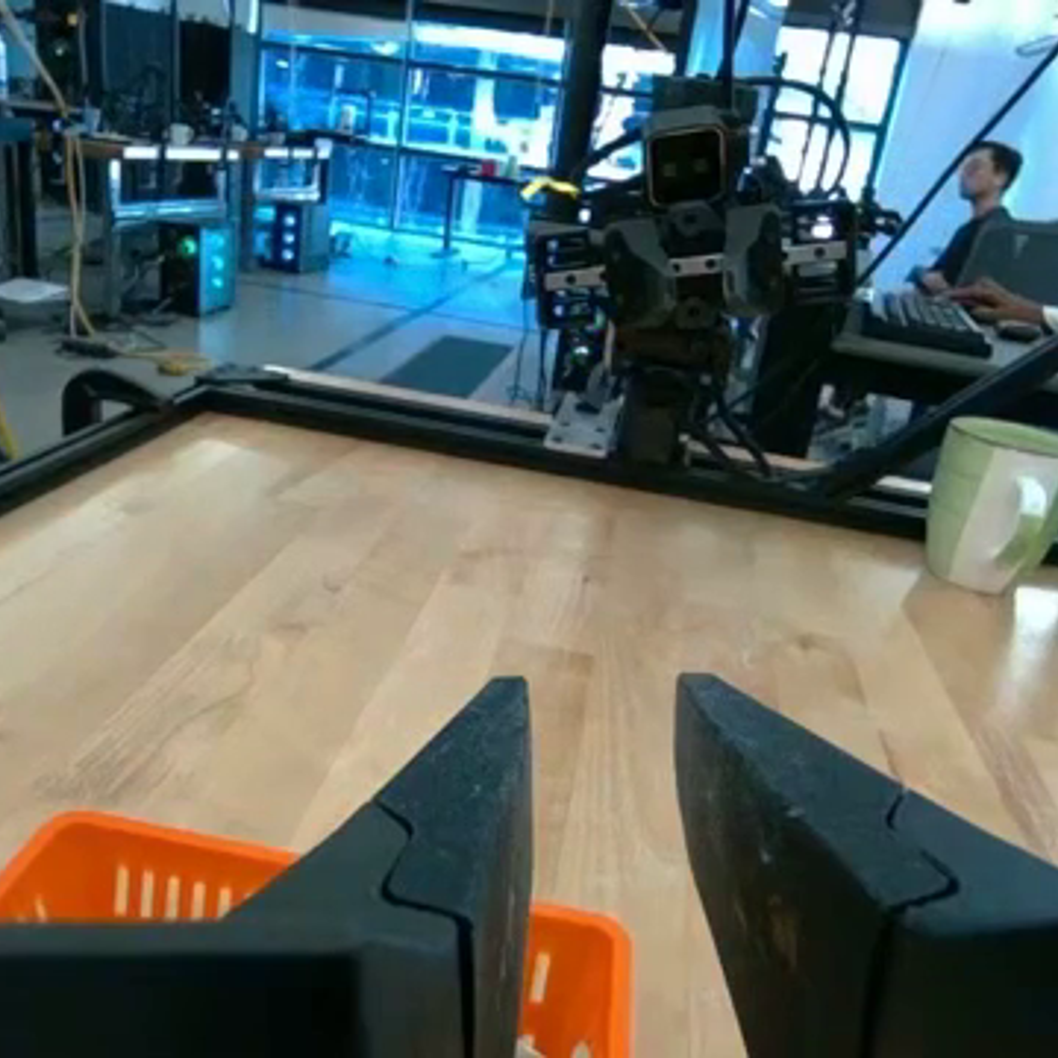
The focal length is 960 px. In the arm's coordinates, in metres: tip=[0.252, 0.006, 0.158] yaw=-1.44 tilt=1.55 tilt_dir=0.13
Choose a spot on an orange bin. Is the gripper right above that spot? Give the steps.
Orange bin: pixel (104, 865)
Where the gripper would land: below the picture
Offset right in the picture: about -0.098 m
Offset up in the picture: about 0.103 m
Picture right, in the arm's axes = (cos(yaw), sin(yaw)) = (cos(-1.44), sin(-1.44)) = (0.130, -0.991)
Picture up, in the arm's axes = (-sin(yaw), cos(yaw)) = (0.991, 0.130)
Move = offset right * picture right + offset up * picture up = -0.098 * (0.130, -0.991) + 0.103 * (0.991, 0.130) = (0.089, 0.111) m
Goal = tip + move = (0.252, 0.006) + (0.089, 0.111) = (0.341, 0.117) m
Length of the move = sqrt(0.089^2 + 0.111^2) = 0.142 m
Lined up (within 0.02 m)? 0.142 >= 0.02, so no
